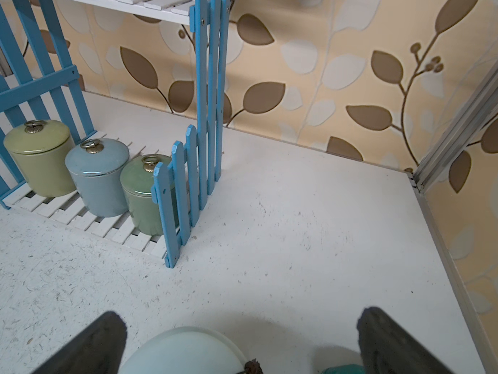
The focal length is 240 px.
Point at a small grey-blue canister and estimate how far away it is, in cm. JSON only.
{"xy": [96, 161], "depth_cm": 32.6}
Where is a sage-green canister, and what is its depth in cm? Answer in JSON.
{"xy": [39, 143], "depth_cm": 33.9}
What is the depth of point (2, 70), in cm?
70.6
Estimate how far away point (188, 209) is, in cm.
35.7
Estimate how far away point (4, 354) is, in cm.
26.3
